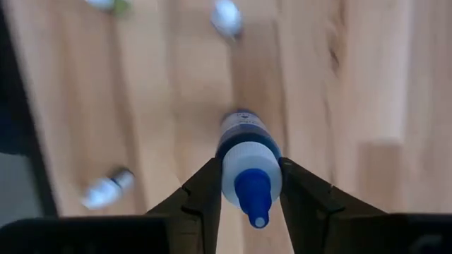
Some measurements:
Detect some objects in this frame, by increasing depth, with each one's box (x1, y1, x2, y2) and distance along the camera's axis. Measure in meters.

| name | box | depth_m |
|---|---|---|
| small white bottle | [210, 0, 242, 37] | 0.138 |
| small white bottle | [82, 167, 134, 210] | 0.183 |

